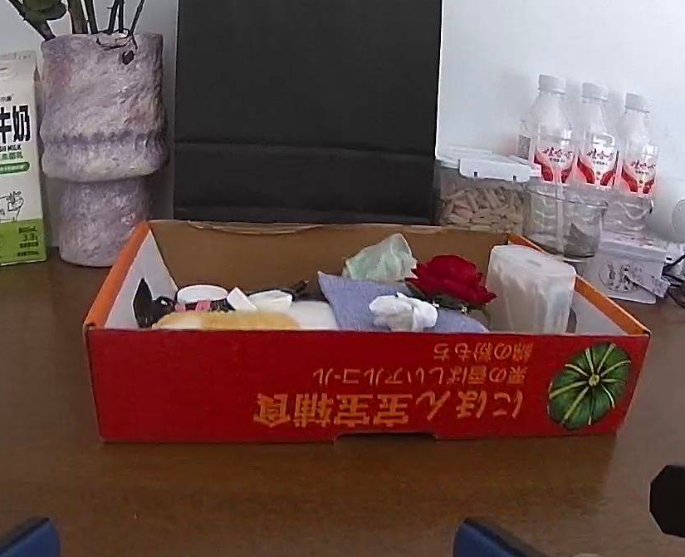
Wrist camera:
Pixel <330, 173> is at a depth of 23.9 inches.
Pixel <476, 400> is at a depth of 13.5 inches.
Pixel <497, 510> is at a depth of 11.6 inches.
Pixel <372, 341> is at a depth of 12.5 inches.
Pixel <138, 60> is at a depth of 21.9 inches.
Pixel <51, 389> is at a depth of 14.6 inches.
